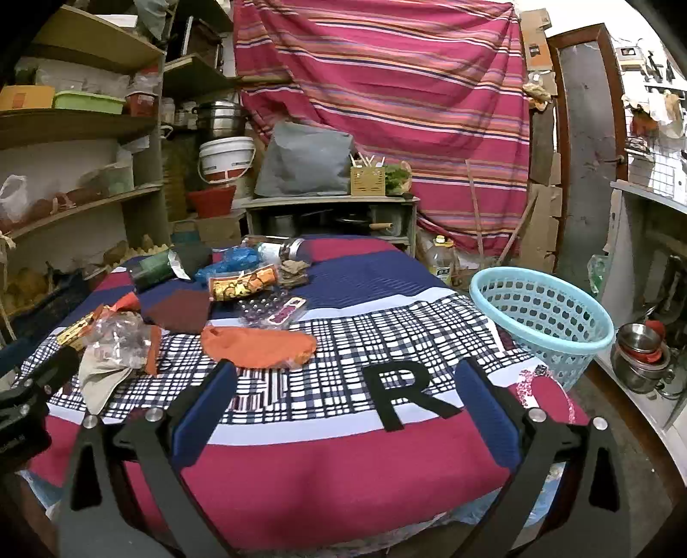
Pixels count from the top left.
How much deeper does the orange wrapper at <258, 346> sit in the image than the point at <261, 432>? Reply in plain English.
Around 93 mm, I think.

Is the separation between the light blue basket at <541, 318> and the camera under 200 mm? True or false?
False.

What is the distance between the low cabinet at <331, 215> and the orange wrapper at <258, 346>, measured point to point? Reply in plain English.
Roughly 1077 mm in a straight line.

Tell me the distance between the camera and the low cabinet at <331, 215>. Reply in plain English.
1265 mm from the camera.

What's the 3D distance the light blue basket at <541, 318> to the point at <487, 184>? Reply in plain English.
approx 1385 mm

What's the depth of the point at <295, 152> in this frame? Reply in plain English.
1075 mm.

